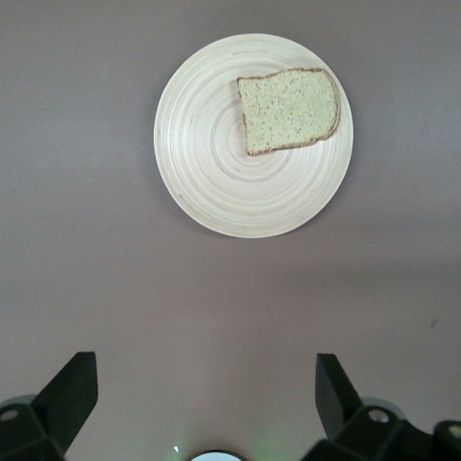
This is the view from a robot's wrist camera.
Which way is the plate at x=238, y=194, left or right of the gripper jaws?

right

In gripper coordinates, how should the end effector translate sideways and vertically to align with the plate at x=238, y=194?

2.4 cm to the right and 8.8 cm up

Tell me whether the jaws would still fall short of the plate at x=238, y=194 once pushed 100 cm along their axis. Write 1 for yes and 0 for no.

0

